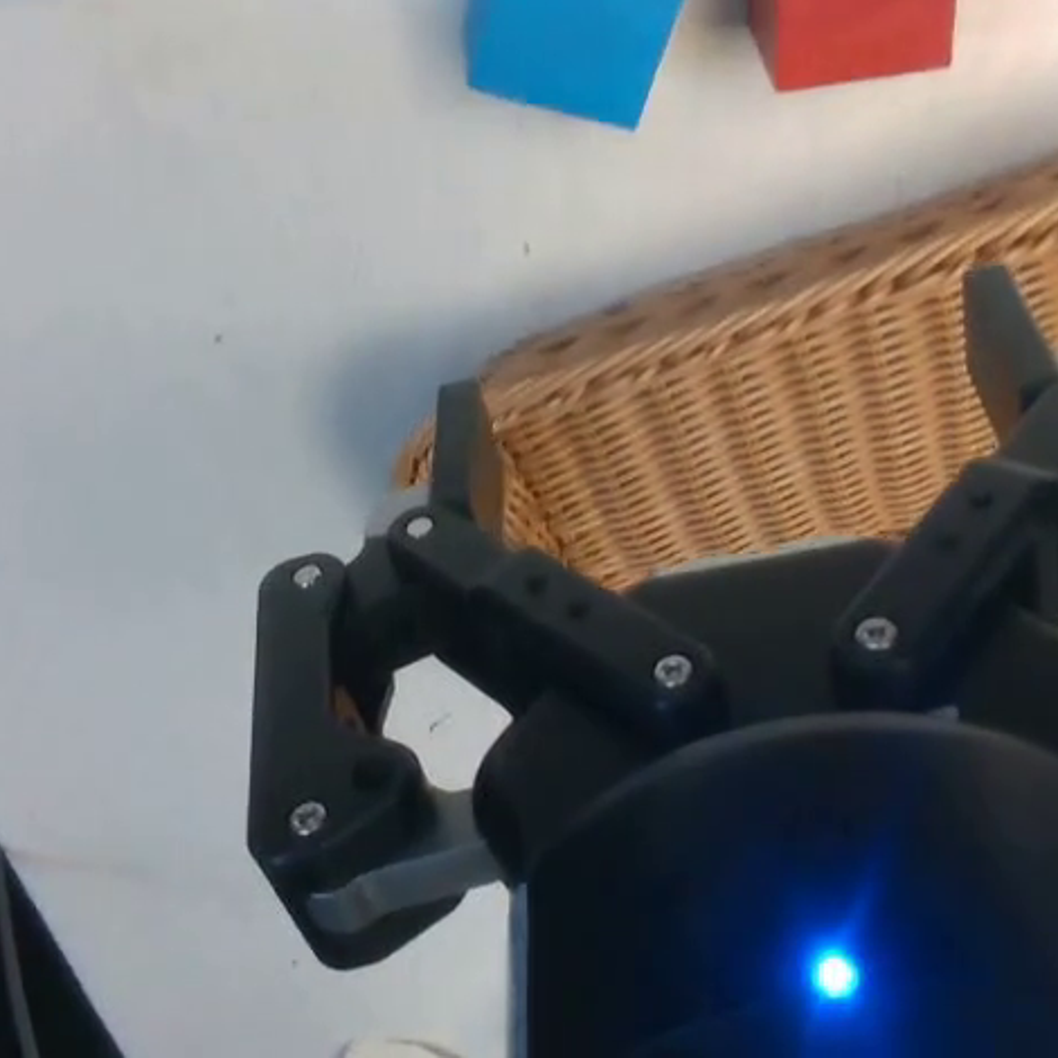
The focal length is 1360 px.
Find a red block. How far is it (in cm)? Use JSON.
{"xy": [825, 32], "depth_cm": 37.1}
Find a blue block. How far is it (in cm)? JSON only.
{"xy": [575, 46], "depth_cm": 37.1}
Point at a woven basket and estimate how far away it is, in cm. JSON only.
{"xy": [775, 399], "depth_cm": 49.7}
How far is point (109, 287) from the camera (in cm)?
47.1
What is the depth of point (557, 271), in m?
0.474
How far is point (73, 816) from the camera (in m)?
0.664
